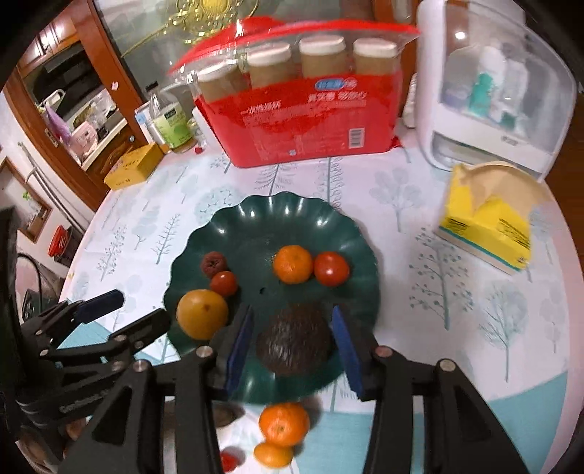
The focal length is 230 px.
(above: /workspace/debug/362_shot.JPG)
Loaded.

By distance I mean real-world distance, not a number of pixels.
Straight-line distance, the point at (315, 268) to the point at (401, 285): 95 mm.
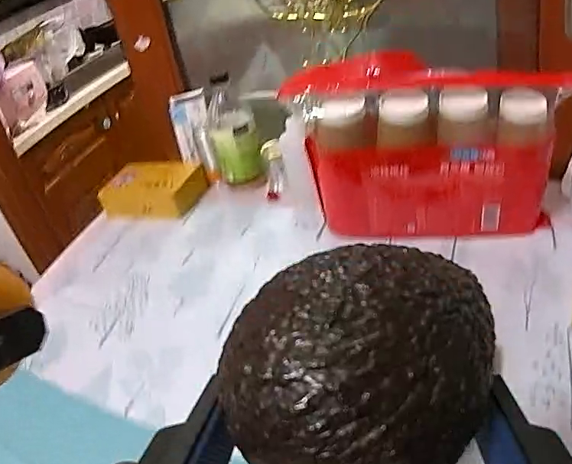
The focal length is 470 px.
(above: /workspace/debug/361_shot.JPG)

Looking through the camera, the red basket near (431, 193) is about 526 mm away.
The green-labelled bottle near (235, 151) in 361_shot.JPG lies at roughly 724 mm from the camera.
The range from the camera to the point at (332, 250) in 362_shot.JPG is 241 mm.
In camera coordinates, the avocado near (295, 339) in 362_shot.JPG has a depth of 156 mm.
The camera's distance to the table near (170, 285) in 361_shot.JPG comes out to 623 mm.
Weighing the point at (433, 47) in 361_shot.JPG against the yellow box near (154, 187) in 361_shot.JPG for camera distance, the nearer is the point at (433, 47) in 361_shot.JPG.
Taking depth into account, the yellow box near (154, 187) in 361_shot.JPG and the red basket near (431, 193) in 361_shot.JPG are 456 mm apart.
